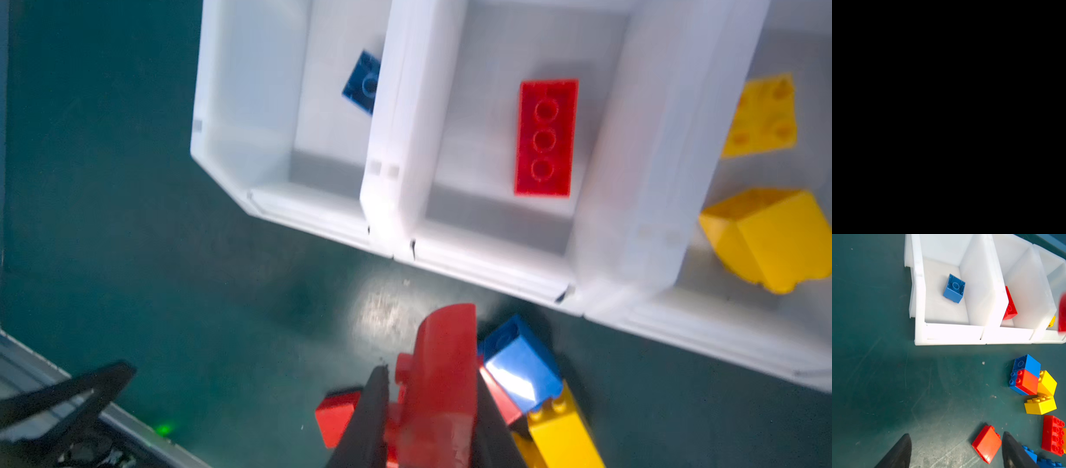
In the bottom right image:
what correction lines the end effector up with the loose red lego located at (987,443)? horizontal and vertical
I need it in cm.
Right 4.8 centimeters, down 11.1 centimeters.
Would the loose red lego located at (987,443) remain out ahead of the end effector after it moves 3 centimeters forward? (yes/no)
Yes.
